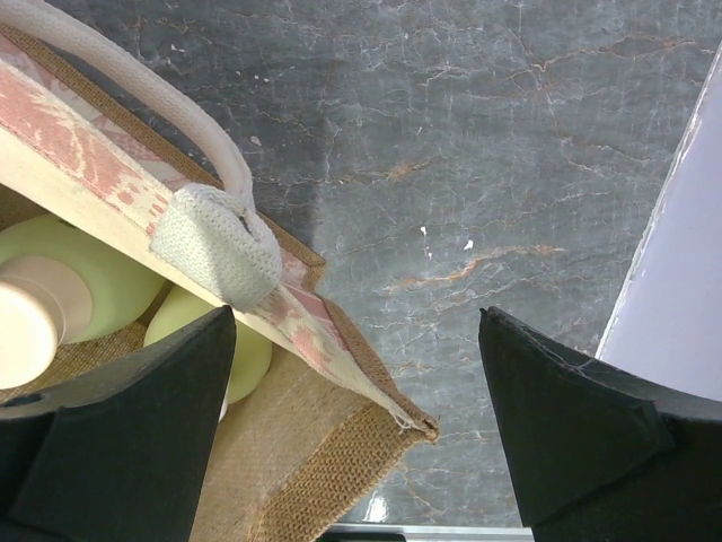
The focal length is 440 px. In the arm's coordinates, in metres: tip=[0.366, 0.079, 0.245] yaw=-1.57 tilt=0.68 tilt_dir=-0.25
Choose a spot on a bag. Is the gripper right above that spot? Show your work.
Bag: at (327, 424)
Where the gripper would land: (302, 228)
Error right in the image ≈ -0.008 m (measured in the arm's xy plane; from this camera angle, the point appears right of the landing spot)
Error up in the image ≈ -0.051 m
Image right, in the arm's axes = (cos(yaw), sin(yaw)) = (cos(-1.57), sin(-1.57)) = (0.001, -1.000)
Image up, in the arm's axes = (-sin(yaw), cos(yaw)) = (1.000, 0.001)
Move = error right × image right + error up × image up = -0.008 × (0.001, -1.000) + (-0.051) × (1.000, 0.001) = (-0.051, 0.008) m
Goal = tip + move = (0.366, 0.079) + (-0.051, 0.008) = (0.315, 0.087) m
Distance to move = √((-0.051)² + 0.008²) = 0.052 m
Lined up (within 0.02 m)? 0.052 ≥ 0.02, so no
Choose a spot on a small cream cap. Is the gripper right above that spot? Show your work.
Small cream cap: at (46, 302)
Where the gripper would land: (302, 228)
Error right in the image ≈ -0.122 m
Error up in the image ≈ -0.004 m
Image right, in the arm's axes = (cos(yaw), sin(yaw)) = (cos(-1.57), sin(-1.57)) = (0.001, -1.000)
Image up, in the arm's axes = (-sin(yaw), cos(yaw)) = (1.000, 0.001)
Move = error right × image right + error up × image up = -0.122 × (0.001, -1.000) + (-0.004) × (1.000, 0.001) = (-0.004, 0.122) m
Goal = tip + move = (0.366, 0.079) + (-0.004, 0.122) = (0.362, 0.201) m
Distance to move = √((-0.004)² + 0.122²) = 0.122 m
Lined up (within 0.02 m)? 0.122 ≥ 0.02, so no
